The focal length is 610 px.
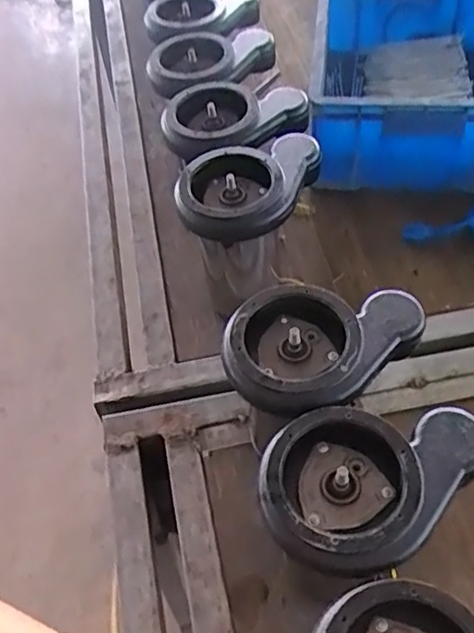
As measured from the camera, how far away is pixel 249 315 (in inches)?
21.08

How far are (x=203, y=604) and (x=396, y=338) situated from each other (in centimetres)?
30.3

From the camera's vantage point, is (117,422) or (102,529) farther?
(102,529)

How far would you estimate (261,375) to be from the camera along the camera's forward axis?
0.49 metres

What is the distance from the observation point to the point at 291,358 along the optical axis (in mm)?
527

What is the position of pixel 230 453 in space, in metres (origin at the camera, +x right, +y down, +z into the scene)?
(-0.007, 0.150, 0.660)

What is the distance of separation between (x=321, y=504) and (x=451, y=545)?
194 millimetres

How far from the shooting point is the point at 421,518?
0.41 metres

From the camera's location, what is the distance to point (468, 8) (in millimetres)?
1107

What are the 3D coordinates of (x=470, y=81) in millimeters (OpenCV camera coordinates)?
(395, -396, 1050)

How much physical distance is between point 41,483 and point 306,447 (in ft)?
4.48

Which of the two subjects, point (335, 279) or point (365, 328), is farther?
point (335, 279)

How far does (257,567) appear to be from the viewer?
1.862 feet

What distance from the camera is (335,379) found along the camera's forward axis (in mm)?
487

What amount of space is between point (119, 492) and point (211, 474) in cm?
9.7

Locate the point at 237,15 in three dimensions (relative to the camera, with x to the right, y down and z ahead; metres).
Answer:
(0.002, -0.458, 0.956)

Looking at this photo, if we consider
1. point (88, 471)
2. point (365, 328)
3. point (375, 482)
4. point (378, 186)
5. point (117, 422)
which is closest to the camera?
point (375, 482)

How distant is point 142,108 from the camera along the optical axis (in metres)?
1.11

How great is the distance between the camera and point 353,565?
402mm

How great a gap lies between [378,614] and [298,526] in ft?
0.24

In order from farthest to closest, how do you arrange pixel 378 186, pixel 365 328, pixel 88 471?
pixel 88 471 → pixel 378 186 → pixel 365 328

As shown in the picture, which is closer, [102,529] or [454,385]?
[454,385]

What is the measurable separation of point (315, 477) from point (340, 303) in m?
0.15
